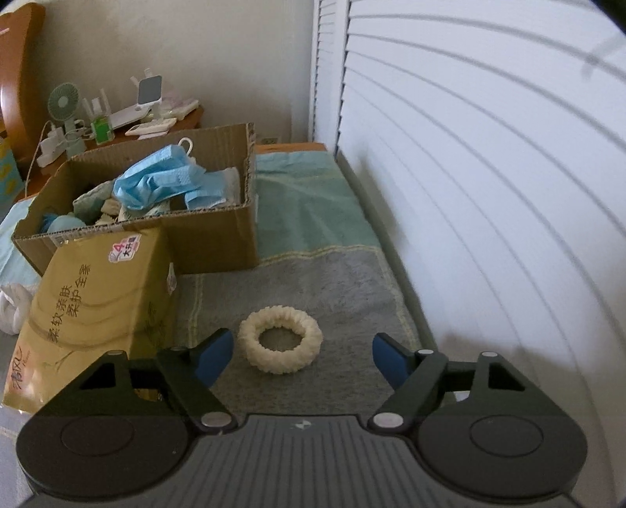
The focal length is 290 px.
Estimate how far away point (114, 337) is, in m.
0.115
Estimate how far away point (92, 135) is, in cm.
60.7
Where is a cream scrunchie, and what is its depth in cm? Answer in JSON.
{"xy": [277, 362], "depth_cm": 15.0}
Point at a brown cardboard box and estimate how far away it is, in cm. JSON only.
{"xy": [207, 240], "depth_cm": 19.1}
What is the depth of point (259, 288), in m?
0.207
